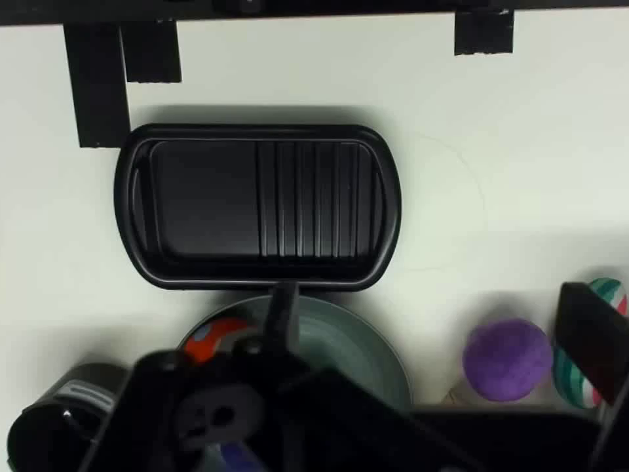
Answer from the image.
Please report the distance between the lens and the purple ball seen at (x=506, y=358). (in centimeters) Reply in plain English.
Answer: Along the camera's viewing axis, the purple ball seen at (x=506, y=358) is 42.1 cm out.
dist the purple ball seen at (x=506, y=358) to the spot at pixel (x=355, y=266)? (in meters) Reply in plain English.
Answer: The vector from the purple ball seen at (x=506, y=358) to the spot at pixel (x=355, y=266) has a length of 0.159 m.
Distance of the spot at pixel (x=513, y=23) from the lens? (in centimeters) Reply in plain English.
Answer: From the lens, the spot at pixel (x=513, y=23) is about 40.5 cm away.
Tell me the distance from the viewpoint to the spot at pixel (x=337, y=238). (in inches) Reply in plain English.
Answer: The camera is separated from the spot at pixel (x=337, y=238) by 18.2 in.
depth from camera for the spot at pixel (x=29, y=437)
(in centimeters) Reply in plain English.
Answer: The camera is separated from the spot at pixel (x=29, y=437) by 47.7 cm.
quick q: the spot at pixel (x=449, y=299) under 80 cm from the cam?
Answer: Yep
